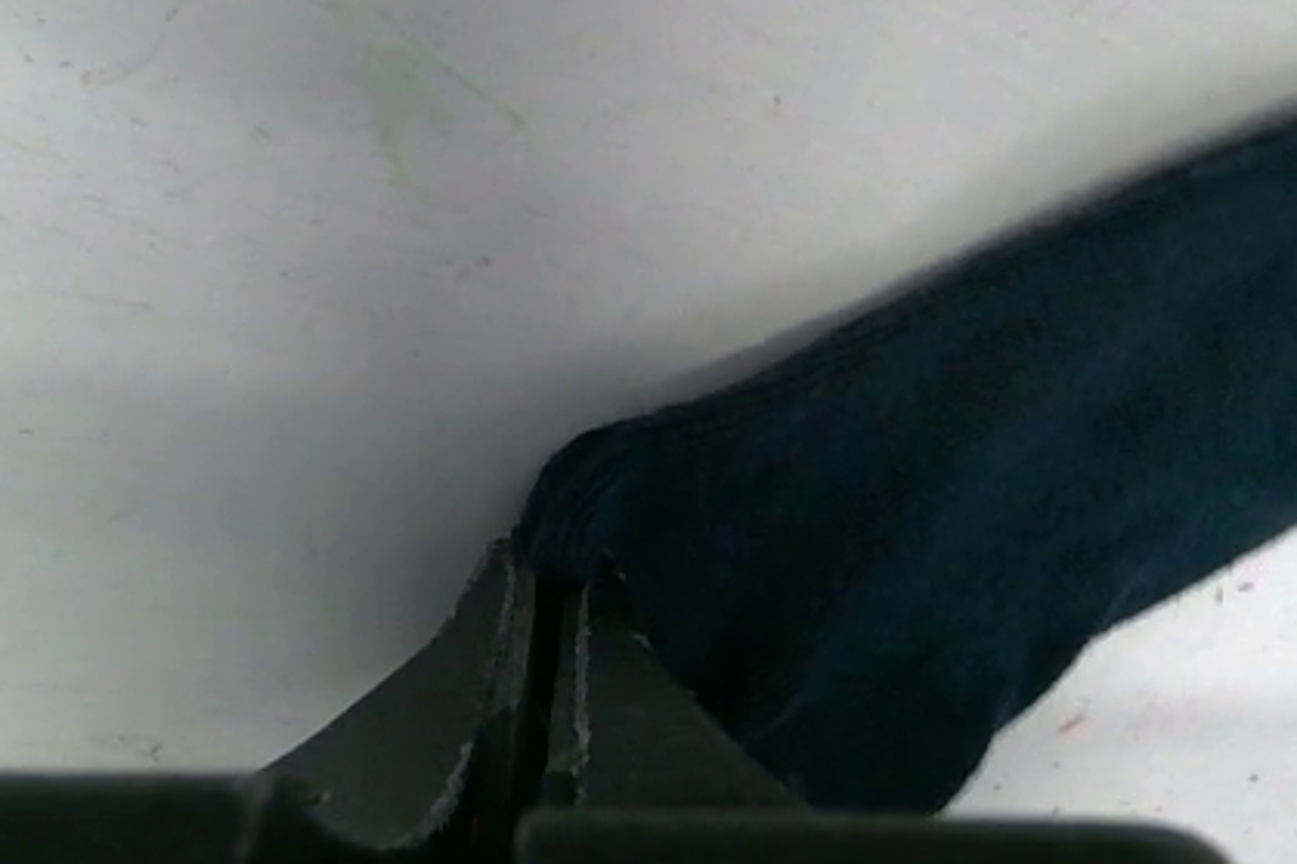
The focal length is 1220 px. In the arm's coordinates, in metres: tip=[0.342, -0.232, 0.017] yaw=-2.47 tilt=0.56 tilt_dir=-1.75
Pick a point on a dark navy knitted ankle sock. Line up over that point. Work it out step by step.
Dark navy knitted ankle sock: pixel (880, 537)
Spot straight below the gripper: (542, 543)
Offset right in the picture ≈ 0.045 m
Offset up in the picture ≈ -0.004 m
Picture right, in the arm's axes = (cos(yaw), sin(yaw)) = (cos(-2.47), sin(-2.47)) = (-0.783, -0.622)
Picture up, in the arm's axes = (-sin(yaw), cos(yaw)) = (0.622, -0.783)
Move = offset right × picture right + offset up × picture up = 0.045 × (-0.783, -0.622) + (-0.004) × (0.622, -0.783) = (-0.038, -0.025) m
Goal = tip + move = (0.342, -0.232) + (-0.038, -0.025) = (0.304, -0.257) m
Length of the move = √((-0.038)² + (-0.025)²) = 0.045 m
Lined up before the move (within 0.02 m)? 0.045 ≥ 0.02, so no
